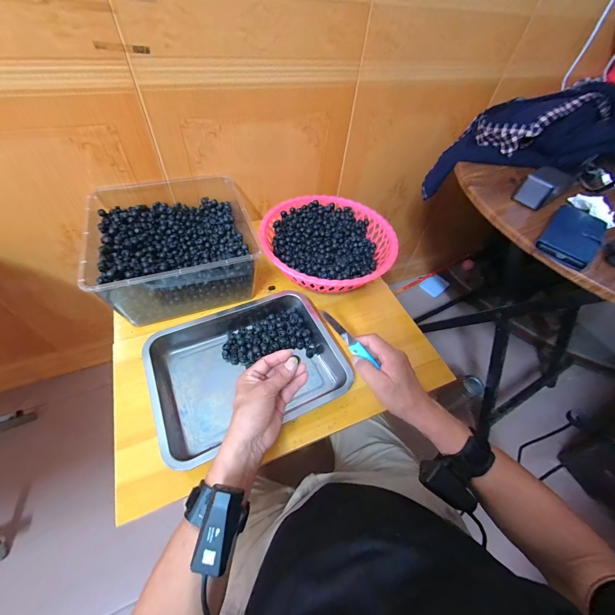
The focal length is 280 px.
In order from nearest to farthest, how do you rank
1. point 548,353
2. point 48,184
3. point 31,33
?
point 31,33
point 48,184
point 548,353

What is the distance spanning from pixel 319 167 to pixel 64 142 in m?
0.536

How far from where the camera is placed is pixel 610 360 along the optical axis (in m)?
1.164

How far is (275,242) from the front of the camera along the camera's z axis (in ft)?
2.158

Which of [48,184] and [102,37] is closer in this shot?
[102,37]

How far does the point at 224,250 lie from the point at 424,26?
24.82 inches

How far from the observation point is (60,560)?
786mm

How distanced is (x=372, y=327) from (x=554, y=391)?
1.040m

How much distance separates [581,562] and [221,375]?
0.522m

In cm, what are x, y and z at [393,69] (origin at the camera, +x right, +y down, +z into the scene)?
(19.6, -54.2, 64.4)

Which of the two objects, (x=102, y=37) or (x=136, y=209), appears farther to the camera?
(x=136, y=209)

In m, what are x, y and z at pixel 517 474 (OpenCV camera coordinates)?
(0.257, 0.205, 0.346)

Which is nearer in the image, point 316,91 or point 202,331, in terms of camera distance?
point 202,331

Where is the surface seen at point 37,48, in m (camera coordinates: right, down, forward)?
(-0.410, -0.393, 0.429)

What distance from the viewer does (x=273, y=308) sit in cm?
60.0

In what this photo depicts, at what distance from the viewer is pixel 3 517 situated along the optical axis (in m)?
0.703

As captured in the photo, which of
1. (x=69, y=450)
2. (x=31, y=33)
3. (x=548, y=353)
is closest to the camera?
(x=31, y=33)

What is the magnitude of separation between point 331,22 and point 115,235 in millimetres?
590

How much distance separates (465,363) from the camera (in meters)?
1.136

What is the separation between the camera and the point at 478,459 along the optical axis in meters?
0.355

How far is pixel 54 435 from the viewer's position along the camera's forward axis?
853 millimetres

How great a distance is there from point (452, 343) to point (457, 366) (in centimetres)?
9.7

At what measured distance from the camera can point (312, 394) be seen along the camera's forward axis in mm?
512
